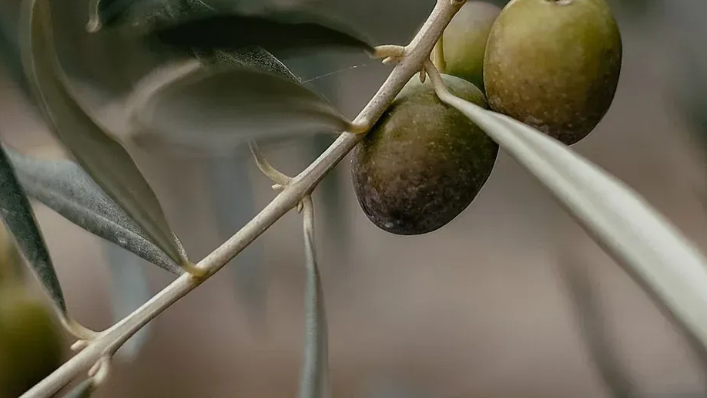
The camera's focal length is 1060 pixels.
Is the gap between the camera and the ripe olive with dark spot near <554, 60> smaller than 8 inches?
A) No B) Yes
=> B
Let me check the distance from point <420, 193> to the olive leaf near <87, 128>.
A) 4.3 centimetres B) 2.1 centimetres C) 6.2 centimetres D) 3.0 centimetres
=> A
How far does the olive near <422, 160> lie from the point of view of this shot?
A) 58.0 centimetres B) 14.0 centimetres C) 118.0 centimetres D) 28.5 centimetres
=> B
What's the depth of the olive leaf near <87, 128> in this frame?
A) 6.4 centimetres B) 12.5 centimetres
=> B
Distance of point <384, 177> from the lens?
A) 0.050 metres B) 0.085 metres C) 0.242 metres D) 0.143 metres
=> D
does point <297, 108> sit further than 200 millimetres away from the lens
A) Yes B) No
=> B
